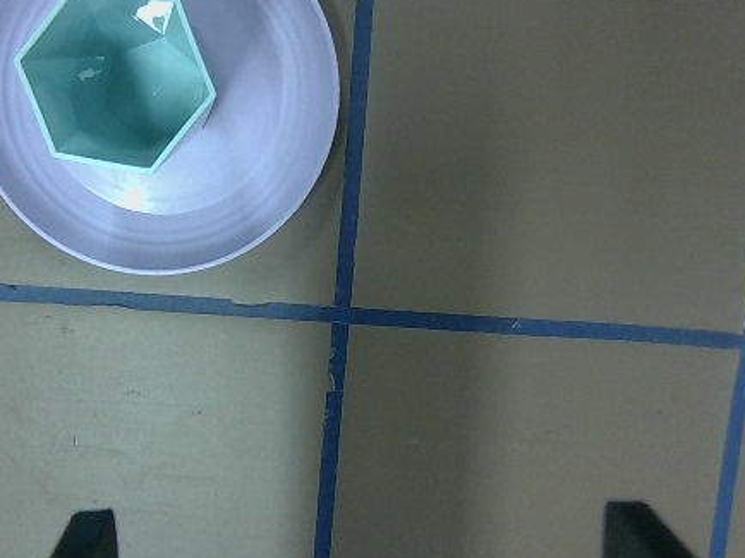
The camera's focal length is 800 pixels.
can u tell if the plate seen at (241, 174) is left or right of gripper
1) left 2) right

1

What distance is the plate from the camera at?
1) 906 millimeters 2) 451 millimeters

2

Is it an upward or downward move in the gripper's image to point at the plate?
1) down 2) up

2

